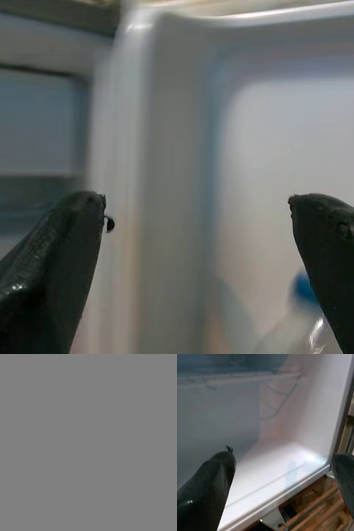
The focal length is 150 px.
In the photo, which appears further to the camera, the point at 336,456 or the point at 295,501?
the point at 295,501

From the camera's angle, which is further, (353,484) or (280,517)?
(280,517)

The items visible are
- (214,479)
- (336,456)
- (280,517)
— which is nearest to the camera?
(214,479)

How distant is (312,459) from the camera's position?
0.346 metres

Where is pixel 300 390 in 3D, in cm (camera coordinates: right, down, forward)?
(7.9, -11.7, 33.4)

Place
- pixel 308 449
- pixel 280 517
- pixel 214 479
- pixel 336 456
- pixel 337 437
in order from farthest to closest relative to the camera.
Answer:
pixel 308 449 > pixel 337 437 > pixel 280 517 > pixel 336 456 > pixel 214 479

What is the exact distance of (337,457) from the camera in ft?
0.302

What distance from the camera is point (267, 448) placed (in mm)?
395

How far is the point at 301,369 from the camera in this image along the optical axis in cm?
31.3

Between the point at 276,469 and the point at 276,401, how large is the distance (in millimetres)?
183

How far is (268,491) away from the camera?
276 millimetres

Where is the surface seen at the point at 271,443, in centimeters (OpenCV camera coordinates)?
(1.7, 0.4, 41.3)

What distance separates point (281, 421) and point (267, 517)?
0.255 m

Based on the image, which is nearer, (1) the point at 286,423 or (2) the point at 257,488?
(2) the point at 257,488

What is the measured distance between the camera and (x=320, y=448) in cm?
34.2

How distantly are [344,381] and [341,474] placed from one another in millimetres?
225

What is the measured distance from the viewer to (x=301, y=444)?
15.23 inches

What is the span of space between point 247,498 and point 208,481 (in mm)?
215

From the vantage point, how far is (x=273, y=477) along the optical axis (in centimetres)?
30.4

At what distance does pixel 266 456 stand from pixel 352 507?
29.6 centimetres

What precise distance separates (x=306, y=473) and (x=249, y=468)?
0.122 metres

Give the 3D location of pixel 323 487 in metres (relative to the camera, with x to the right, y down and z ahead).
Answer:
(0.127, 0.098, 0.322)

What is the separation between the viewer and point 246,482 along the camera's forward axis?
0.295 meters
